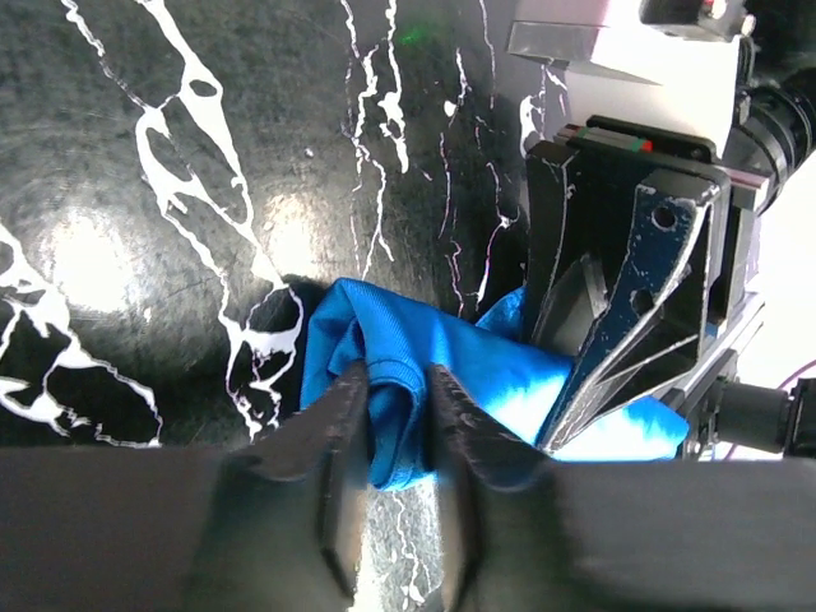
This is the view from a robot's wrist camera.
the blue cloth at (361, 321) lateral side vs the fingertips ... left
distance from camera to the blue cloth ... 14 cm
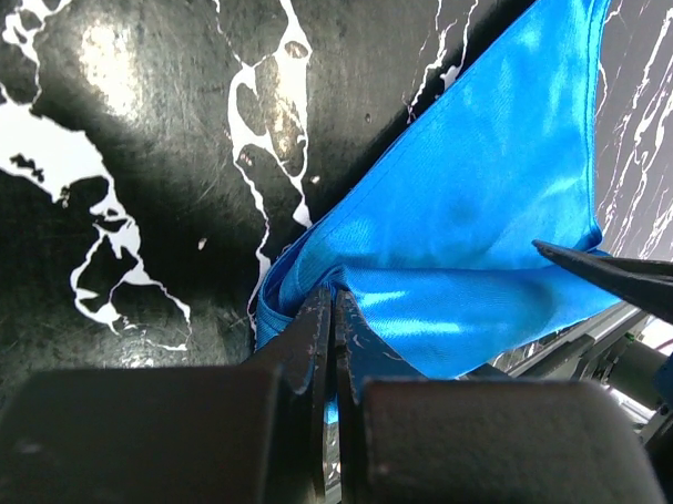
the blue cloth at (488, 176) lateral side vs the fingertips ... right
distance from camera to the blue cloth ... 19 cm
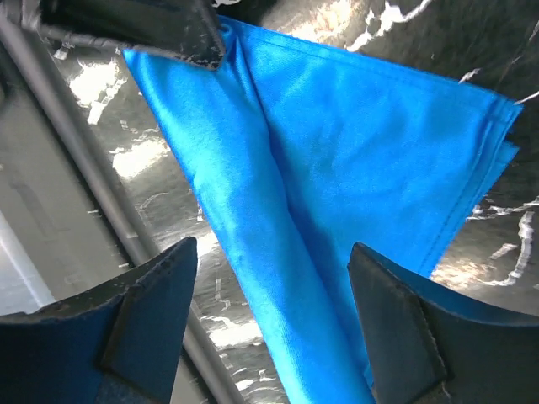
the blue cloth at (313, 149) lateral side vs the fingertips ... right
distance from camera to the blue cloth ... 18 cm
